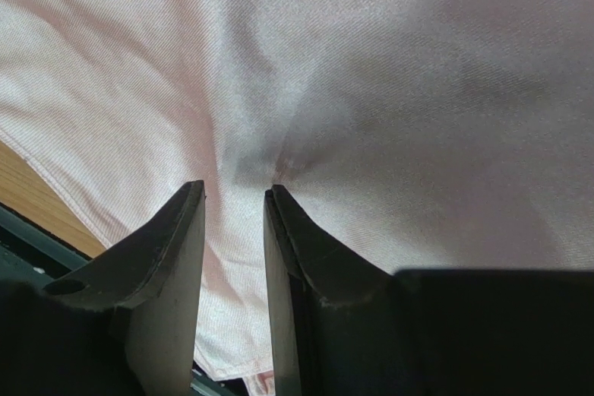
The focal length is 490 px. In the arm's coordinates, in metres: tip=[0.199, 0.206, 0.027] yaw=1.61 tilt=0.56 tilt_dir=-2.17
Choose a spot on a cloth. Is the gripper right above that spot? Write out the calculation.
Cloth: pixel (407, 38)
Where the gripper would land: (249, 171)
Offset right in the image ≈ 0.041 m
Offset up in the image ≈ 0.052 m
Image right, in the arm's axes = (cos(yaw), sin(yaw)) = (cos(1.61), sin(1.61)) = (-0.039, 0.999)
Image up, in the arm's axes = (-sin(yaw), cos(yaw)) = (-0.999, -0.039)
Move = offset right * image right + offset up * image up = 0.041 * (-0.039, 0.999) + 0.052 * (-0.999, -0.039) = (-0.054, 0.039) m
New position = tip + move = (0.199, 0.206) + (-0.054, 0.039) = (0.145, 0.245) m
Distance to move = sqrt((-0.054)^2 + 0.039^2) = 0.067 m
Lined up (within 0.02 m)? 0.067 >= 0.02, so no
